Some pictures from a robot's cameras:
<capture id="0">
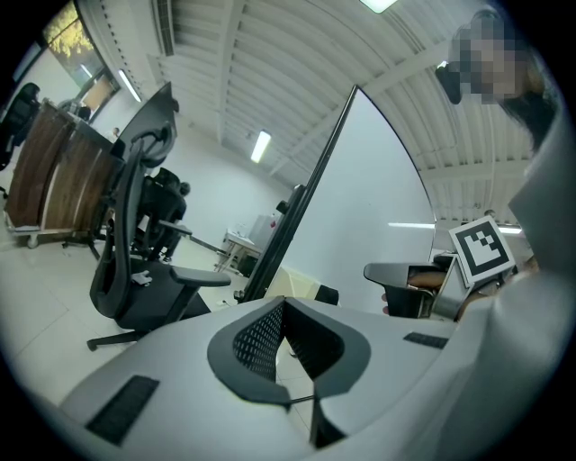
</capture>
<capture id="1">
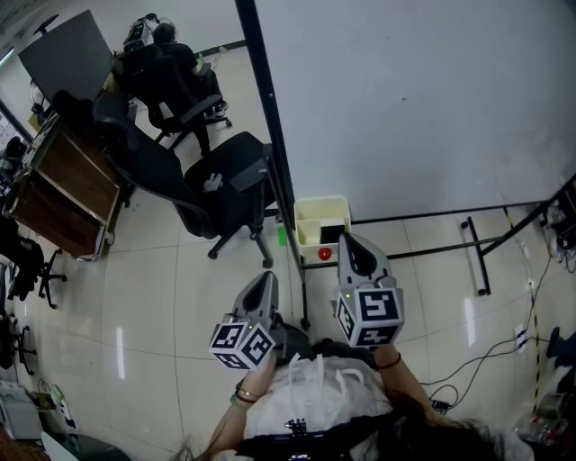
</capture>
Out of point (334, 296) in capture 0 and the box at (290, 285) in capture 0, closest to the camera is the box at (290, 285) in capture 0.
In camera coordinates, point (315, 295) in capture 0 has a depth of 33 cm.
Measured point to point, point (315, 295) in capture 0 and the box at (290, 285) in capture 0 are 9 cm apart.
